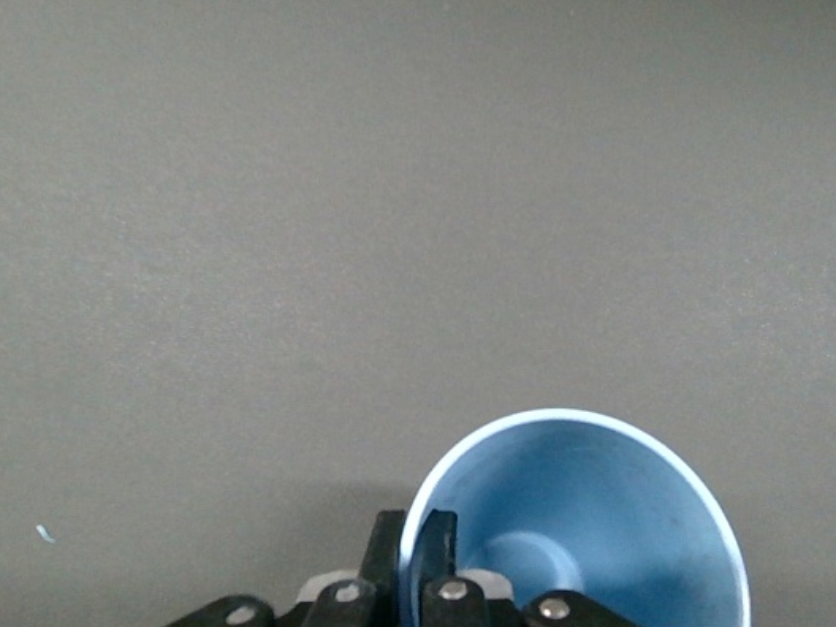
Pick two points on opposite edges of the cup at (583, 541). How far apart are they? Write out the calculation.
Real size: about 8.3 cm
Edges: (404, 533), (739, 549)
Size in the image = sqrt((739 - 404)^2 + (549 - 533)^2) = 335 px
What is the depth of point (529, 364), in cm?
24.9
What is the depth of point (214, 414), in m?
0.237
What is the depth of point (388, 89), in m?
0.262
